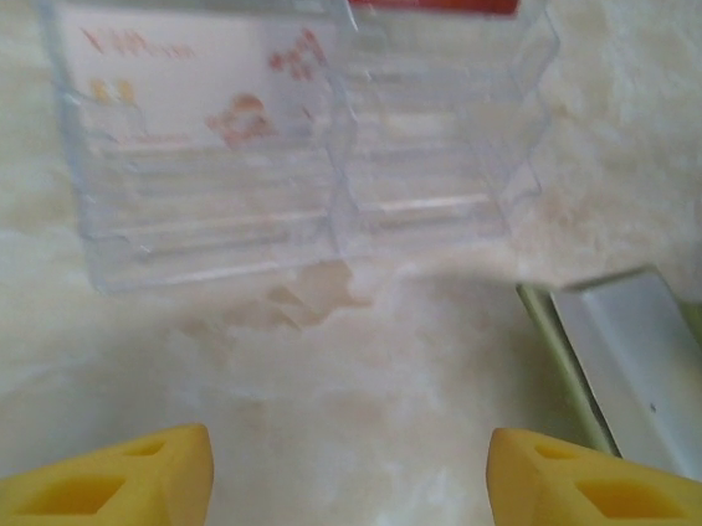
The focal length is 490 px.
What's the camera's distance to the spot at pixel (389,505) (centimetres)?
17.9

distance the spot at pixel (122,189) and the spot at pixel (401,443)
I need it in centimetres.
15.4

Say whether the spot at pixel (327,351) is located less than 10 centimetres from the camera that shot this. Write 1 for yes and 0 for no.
0

